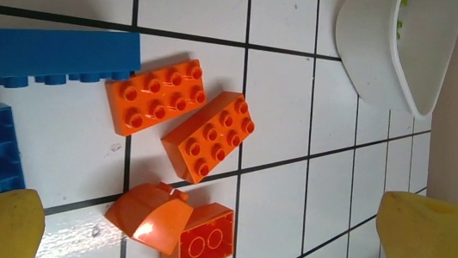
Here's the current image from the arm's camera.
(1) If I want the jaws centered on the orange-red lego at pixel 151,214 vertically in the wrist view, how far up or down do I go?
Solution: 7.1 cm down
(2) Lateral shift needed to align the end effector with the orange-red lego at pixel 151,214?
Solution: 3.0 cm left
(3) How far to the left or right of where the gripper is pointing is the orange brick at pixel 157,96?
Solution: 3.0 cm left
(4) Project the fingertip-to-orange brick at pixel 157,96 vector onto the approach axis: how long is it?
Solution: ~11.1 cm
(5) Measured only along the gripper's pointing direction, how far away from the fingertips is the orange-red lego at pixel 151,214?
Solution: ~6.2 cm
